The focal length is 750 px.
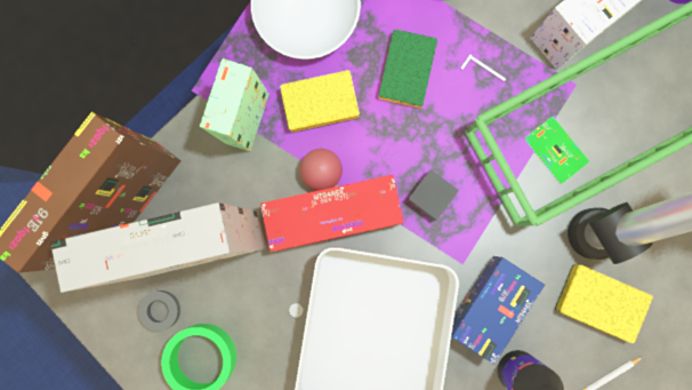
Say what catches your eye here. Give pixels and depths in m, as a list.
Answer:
- box [331, 213]: 1.033 m
- ball [321, 169]: 1.042 m

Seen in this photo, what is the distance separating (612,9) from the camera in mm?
958

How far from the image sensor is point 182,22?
5.095 feet

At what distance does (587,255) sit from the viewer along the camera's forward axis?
1.056 meters

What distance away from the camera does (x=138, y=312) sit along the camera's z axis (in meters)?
1.080

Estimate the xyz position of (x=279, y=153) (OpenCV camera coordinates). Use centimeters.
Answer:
(-9.9, -6.1, 110.8)

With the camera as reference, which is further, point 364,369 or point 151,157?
point 364,369

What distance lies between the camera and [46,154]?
5.158ft

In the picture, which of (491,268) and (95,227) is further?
(491,268)

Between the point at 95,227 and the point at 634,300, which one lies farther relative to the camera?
the point at 634,300

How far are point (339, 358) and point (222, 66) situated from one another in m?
0.448

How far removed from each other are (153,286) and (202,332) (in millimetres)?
114

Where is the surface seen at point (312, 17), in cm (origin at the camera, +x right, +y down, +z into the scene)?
(-5.0, -26.3, 111.2)

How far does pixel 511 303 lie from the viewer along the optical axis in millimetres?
1012

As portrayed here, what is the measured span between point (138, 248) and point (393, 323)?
42.6cm

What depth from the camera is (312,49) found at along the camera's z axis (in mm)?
1096

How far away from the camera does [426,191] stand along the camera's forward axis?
105.8cm
